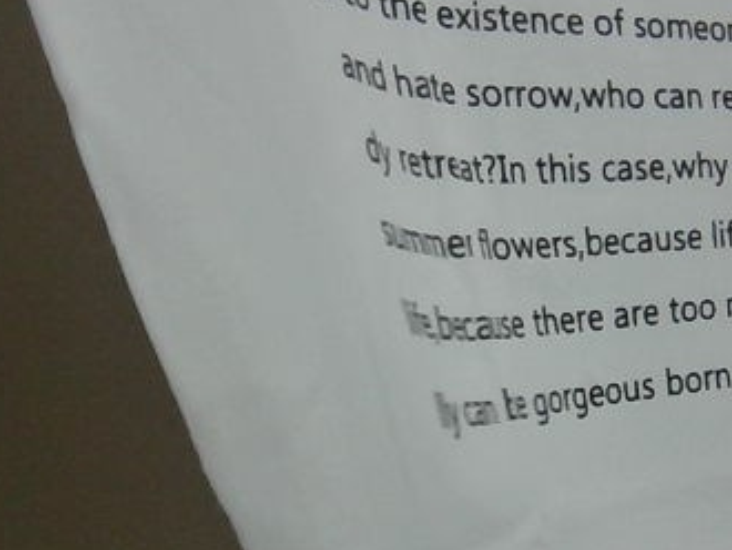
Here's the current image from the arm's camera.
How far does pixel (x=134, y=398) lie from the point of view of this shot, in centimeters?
It's roughly 24.8 cm from the lens.
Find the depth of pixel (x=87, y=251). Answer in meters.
About 0.247 m.
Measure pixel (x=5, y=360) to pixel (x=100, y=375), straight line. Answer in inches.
Estimated: 0.9 in.
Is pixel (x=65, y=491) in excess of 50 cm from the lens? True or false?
False.
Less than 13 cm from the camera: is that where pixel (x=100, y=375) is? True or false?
False.
